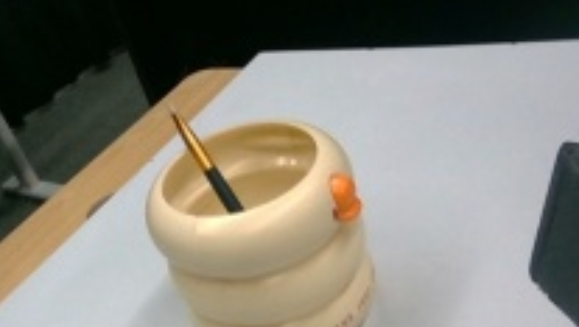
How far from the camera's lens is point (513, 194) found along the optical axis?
1.281 ft

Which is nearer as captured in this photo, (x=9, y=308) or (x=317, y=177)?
(x=317, y=177)

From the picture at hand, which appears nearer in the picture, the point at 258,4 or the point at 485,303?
the point at 485,303

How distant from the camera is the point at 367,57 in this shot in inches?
23.84

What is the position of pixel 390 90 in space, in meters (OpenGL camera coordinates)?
(0.083, 0.061, -0.537)

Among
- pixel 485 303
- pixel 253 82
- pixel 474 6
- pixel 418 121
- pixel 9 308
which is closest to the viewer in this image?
pixel 485 303

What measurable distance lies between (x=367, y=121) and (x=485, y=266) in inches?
7.40

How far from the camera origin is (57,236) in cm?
50.4

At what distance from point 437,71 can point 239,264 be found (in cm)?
34.1

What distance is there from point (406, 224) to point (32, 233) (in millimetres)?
329

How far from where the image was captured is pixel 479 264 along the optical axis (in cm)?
34.8

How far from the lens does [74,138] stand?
7.315 ft

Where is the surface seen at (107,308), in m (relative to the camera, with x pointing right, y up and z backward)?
(-0.120, -0.095, -0.383)

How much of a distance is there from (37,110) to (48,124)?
17.7 cm

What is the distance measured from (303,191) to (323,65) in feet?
1.185

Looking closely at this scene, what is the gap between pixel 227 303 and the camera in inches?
11.12

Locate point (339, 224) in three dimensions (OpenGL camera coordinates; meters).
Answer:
(0.022, -0.028, -0.282)

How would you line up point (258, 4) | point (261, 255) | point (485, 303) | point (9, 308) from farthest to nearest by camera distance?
1. point (258, 4)
2. point (9, 308)
3. point (485, 303)
4. point (261, 255)

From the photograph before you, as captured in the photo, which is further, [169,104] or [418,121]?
[169,104]

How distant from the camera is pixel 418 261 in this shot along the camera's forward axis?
14.16 inches

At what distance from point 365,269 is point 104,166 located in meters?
0.356

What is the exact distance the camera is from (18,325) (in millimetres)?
387

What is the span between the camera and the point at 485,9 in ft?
3.183
